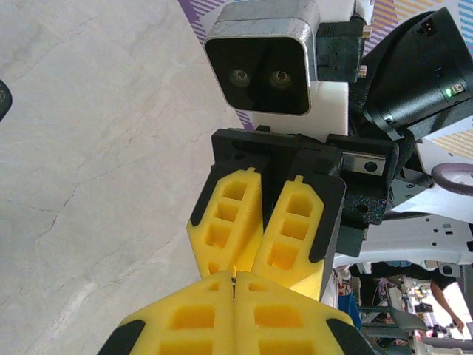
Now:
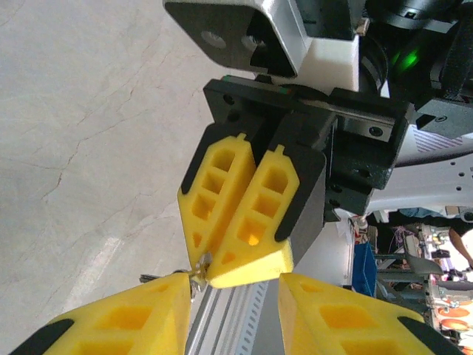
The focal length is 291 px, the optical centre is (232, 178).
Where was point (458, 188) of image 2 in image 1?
[434, 244]
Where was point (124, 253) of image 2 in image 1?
[110, 299]
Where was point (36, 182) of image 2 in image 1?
[31, 224]
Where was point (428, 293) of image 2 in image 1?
[414, 351]
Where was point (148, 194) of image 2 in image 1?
[138, 239]
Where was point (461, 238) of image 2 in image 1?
[443, 292]
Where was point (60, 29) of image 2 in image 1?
[71, 81]
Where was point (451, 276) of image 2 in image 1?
[436, 332]
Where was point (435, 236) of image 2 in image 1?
[417, 289]
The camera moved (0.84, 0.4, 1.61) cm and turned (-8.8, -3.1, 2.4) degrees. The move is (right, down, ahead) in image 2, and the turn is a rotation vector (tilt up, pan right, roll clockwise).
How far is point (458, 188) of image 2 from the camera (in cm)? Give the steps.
Same point in image 1: (434, 244)
Lens distortion: small
With the camera's turn undone = (434, 244) rotated by (8.8, 3.1, -2.4) degrees = (455, 191)
Parallax in x = 455 - 458 = -3 px, too small to triangulate
Depth ~ 36.3 cm
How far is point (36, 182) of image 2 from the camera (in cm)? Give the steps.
Same point in image 1: (31, 224)
Lens distortion: small
With the camera's turn undone = (31, 224) rotated by (8.8, 3.1, -2.4) degrees = (57, 186)
Parallax in x = 57 - 36 = 21 px
Pixels from centre = 57 - 232 = -175 px
Depth = (focal length * move right - pixels from centre * move ahead) / parallax = (291 * 0.84 - (-175) * 1.61) / 21 = (244.44 - (-281.75)) / 21 = 526.19 / 21 = 25.1 cm
